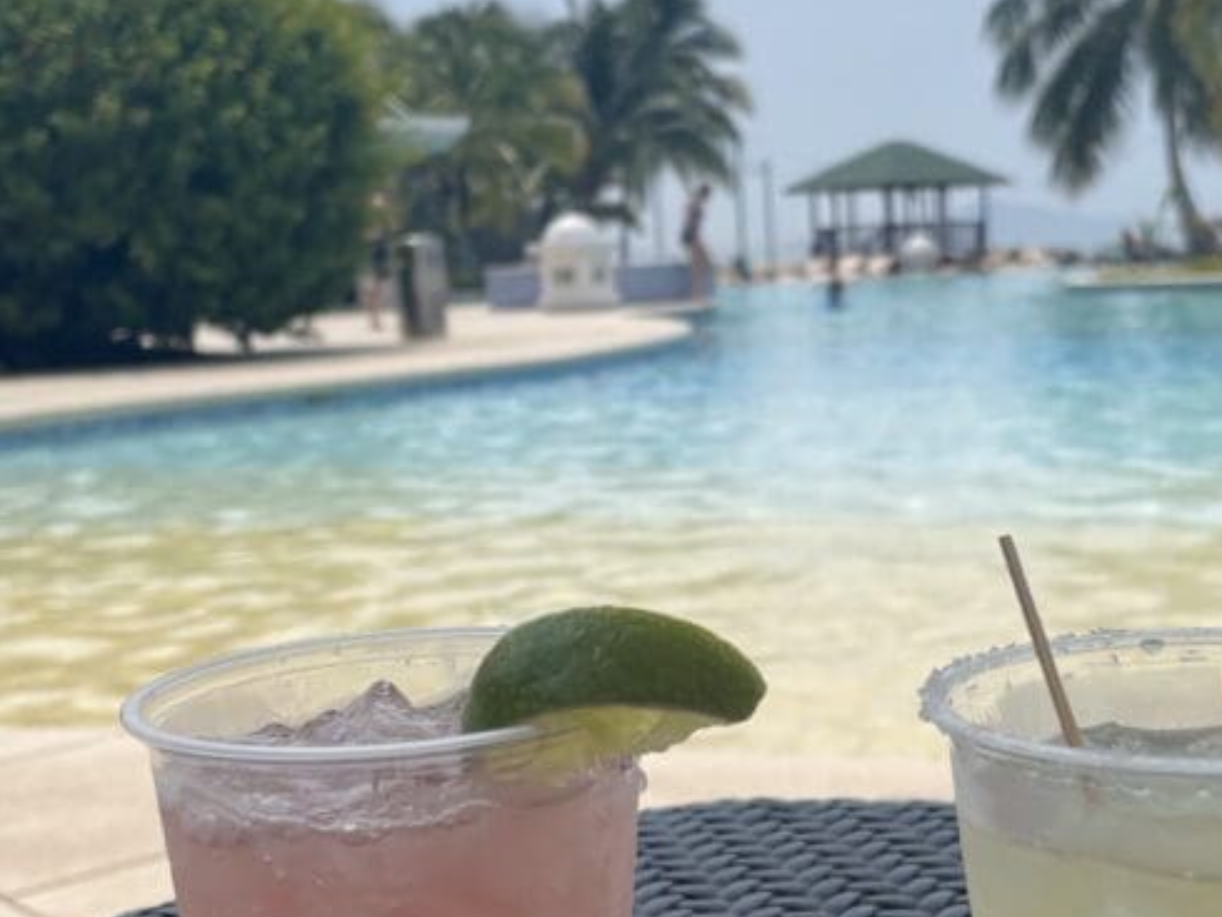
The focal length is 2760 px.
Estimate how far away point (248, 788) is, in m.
0.427
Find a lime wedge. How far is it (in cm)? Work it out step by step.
Pixel: (613, 678)
Opposite edges: (473, 678), (765, 683)
Apparent span = √((765 − 473)² + (683 − 678)²) = 292 px
Actual span ≈ 4.4 cm
Depth = focal length × actual span ÷ apparent span = 2760 × 4.4 ÷ 292 = 41.6 cm
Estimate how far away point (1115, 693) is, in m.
0.458
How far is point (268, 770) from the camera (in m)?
0.423
